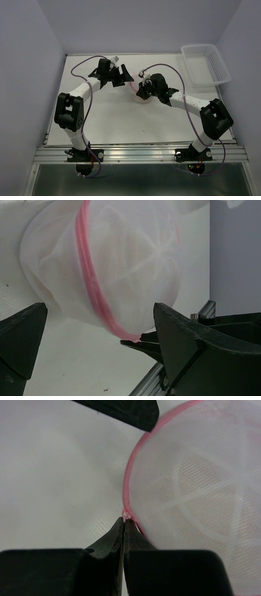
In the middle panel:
Q: Are my finger tips less than 3 cm off from the laundry bag at pixel x=122, y=254?
A: Nope.
